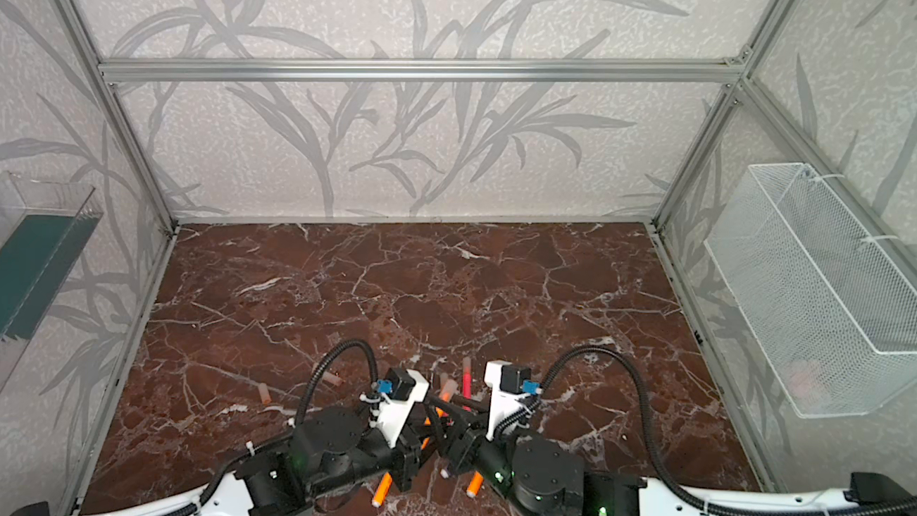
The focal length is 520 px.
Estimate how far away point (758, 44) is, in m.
0.918
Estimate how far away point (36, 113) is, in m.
0.833
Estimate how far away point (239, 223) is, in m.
1.245
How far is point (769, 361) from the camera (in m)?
0.775
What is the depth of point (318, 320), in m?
1.065
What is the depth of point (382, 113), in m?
1.064
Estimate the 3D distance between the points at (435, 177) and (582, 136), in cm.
32.9
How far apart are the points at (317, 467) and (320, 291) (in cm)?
56.8
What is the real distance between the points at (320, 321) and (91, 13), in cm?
68.2
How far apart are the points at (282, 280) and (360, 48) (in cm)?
50.0
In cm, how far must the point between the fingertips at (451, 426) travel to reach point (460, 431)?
8.5
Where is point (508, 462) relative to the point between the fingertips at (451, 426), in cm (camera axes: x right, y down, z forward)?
5.4, 0.7, -10.8
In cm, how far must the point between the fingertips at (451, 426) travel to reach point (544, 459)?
19.9
